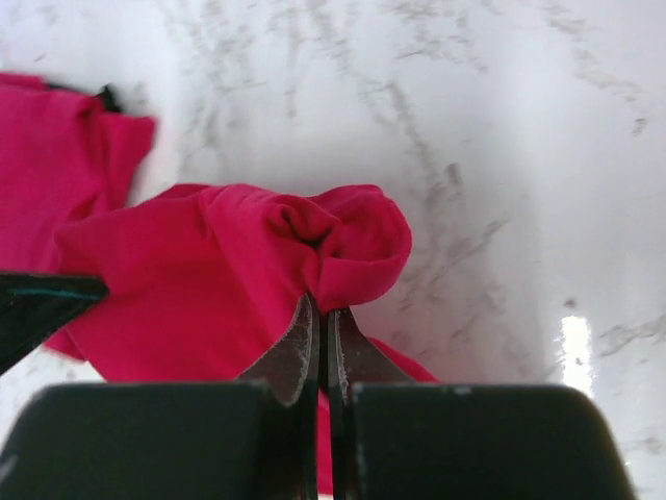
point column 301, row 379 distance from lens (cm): 7.8
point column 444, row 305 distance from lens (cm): 24.2
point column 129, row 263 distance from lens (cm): 22.2
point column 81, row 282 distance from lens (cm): 21.9
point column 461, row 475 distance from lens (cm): 3.0
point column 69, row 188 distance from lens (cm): 33.0
